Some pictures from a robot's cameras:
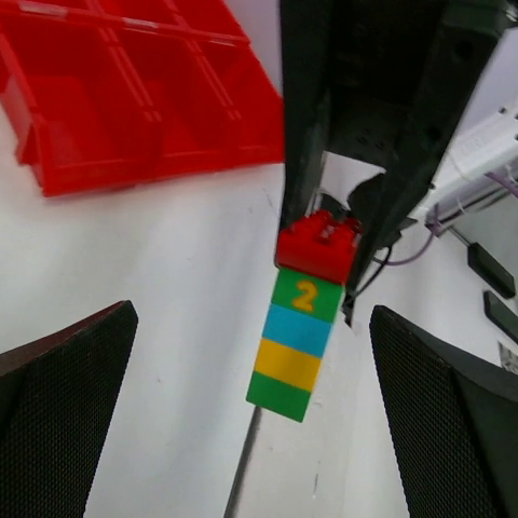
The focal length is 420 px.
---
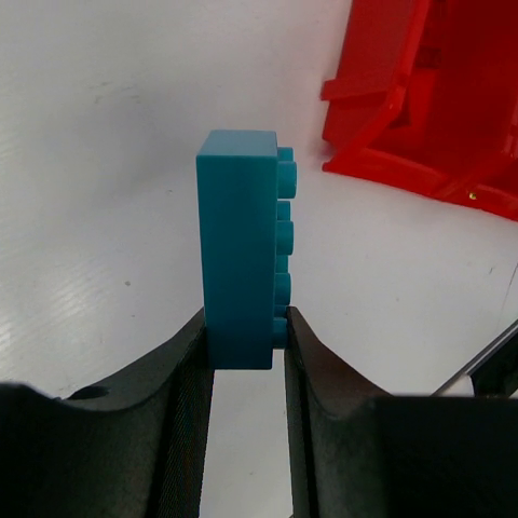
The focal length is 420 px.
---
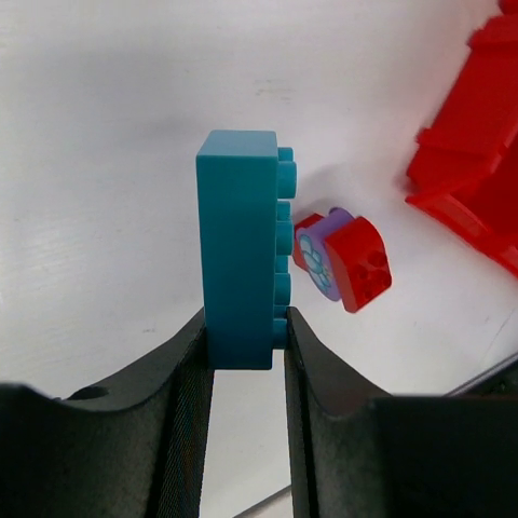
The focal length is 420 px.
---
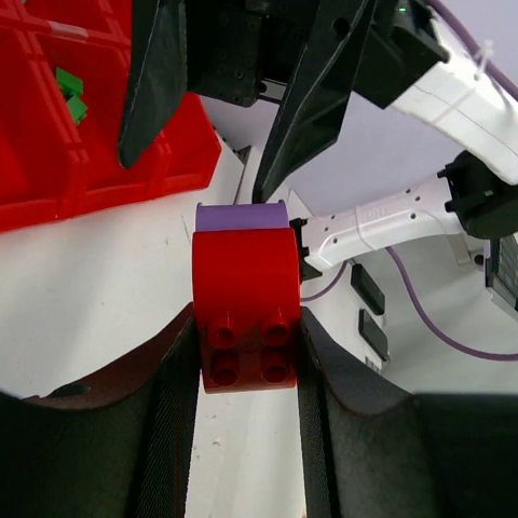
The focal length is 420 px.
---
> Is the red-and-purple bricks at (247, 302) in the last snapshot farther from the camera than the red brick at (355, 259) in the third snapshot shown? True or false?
False
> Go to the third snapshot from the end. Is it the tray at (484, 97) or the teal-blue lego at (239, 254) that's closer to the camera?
teal-blue lego
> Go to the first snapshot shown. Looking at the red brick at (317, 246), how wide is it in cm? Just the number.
3.4
